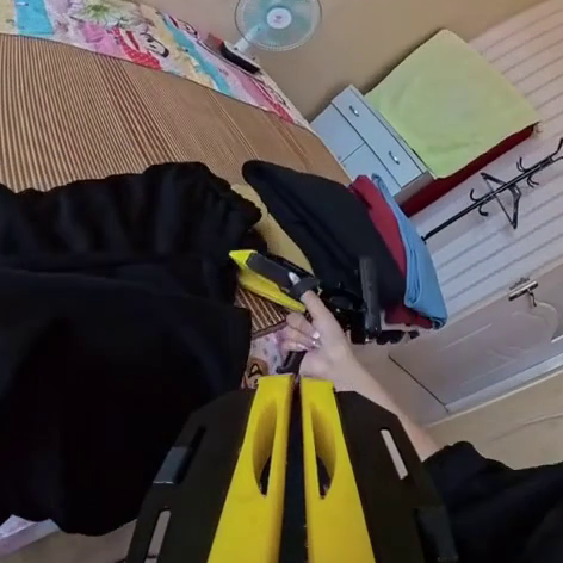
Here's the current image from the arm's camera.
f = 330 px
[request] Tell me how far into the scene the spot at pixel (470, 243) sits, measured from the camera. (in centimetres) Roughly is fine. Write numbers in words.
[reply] two hundred twenty-five centimetres
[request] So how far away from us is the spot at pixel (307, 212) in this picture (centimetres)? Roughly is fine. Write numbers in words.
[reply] sixty-five centimetres
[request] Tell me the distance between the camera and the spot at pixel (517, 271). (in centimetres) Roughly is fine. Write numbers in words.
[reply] two hundred ten centimetres
